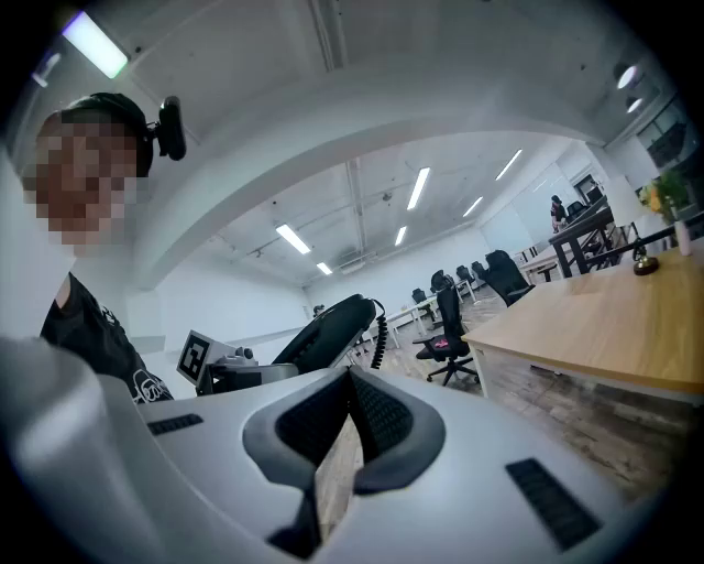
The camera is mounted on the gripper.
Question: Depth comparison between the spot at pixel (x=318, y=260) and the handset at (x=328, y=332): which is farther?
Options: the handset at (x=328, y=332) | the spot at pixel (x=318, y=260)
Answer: the spot at pixel (x=318, y=260)

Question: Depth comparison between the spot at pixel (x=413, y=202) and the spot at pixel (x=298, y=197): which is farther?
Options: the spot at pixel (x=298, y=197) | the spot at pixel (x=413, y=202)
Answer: the spot at pixel (x=413, y=202)

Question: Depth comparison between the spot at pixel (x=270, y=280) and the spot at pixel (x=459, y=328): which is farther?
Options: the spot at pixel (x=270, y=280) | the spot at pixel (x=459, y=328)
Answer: the spot at pixel (x=270, y=280)

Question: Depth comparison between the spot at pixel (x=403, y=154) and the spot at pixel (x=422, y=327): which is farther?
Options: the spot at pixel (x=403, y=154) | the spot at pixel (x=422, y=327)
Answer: the spot at pixel (x=422, y=327)

